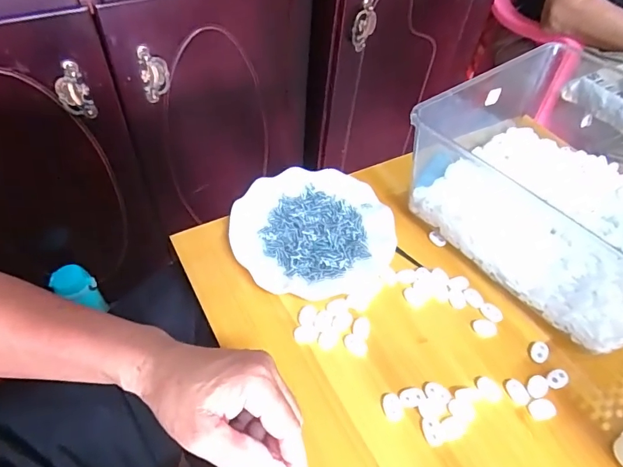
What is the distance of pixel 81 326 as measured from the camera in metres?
0.33

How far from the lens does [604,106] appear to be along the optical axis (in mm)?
774

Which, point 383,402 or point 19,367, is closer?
point 19,367

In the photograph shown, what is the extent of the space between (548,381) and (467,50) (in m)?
0.74

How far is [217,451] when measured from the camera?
0.943ft

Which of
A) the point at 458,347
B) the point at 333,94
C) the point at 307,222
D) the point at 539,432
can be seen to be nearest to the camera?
the point at 539,432

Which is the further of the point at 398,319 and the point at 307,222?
the point at 307,222

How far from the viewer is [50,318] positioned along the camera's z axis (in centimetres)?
32.4

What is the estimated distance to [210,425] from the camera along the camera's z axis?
0.943 ft

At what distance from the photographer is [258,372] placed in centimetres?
30.1

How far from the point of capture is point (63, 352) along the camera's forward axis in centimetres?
31.7

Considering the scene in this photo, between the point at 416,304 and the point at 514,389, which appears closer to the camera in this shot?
the point at 514,389

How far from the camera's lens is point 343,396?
0.40 metres

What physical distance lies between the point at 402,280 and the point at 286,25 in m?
0.47

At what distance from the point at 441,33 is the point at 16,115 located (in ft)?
2.50

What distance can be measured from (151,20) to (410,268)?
0.49 m

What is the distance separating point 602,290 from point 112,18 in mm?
667

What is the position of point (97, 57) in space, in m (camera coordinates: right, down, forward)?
(-0.293, -0.242, 0.591)

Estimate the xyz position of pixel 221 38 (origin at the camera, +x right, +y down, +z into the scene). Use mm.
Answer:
(-138, -297, 658)

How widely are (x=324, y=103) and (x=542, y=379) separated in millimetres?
615

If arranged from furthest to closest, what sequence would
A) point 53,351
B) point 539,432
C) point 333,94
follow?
point 333,94 > point 539,432 > point 53,351

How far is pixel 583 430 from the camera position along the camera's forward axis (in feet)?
1.27

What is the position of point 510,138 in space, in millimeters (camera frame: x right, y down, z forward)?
(275, -131, 596)
